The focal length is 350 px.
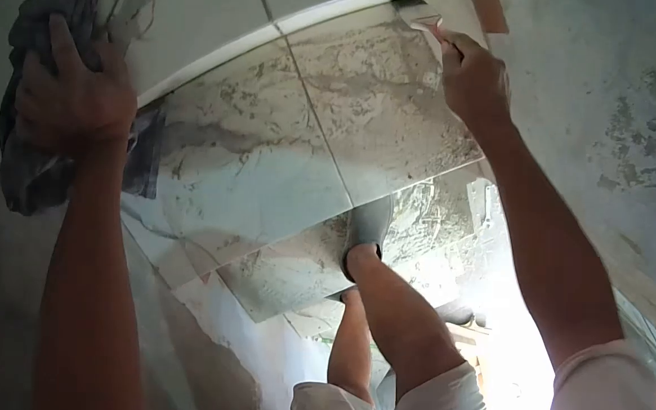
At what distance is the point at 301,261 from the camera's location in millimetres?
836

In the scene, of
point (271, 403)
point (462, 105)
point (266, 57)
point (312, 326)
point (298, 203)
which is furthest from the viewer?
point (312, 326)

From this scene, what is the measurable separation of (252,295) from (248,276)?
0.190 feet

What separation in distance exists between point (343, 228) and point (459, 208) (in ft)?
0.977

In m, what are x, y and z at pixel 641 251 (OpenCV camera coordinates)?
(0.382, 0.046, 0.295)

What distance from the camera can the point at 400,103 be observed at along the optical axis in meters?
0.507

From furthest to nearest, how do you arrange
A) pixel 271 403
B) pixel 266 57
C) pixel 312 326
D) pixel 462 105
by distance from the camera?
pixel 312 326
pixel 271 403
pixel 266 57
pixel 462 105

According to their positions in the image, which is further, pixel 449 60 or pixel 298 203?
pixel 298 203

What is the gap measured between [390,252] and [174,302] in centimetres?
52.4

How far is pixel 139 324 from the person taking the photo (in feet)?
1.540

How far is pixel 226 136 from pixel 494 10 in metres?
0.432

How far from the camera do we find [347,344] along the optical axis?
2.824 ft

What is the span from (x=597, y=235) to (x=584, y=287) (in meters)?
0.239

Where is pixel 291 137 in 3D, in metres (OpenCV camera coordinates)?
(-0.058, -0.101, 0.516)

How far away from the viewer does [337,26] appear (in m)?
0.453

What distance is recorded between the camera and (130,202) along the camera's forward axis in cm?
51.0

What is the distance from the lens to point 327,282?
0.875m

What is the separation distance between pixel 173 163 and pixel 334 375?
59.9 centimetres

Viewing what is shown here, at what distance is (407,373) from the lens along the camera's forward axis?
40.3 centimetres

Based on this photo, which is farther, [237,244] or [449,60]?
[237,244]

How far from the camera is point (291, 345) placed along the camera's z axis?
1082 mm

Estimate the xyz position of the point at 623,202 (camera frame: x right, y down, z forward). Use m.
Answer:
(0.352, -0.016, 0.307)

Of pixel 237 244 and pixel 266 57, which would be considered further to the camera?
pixel 237 244
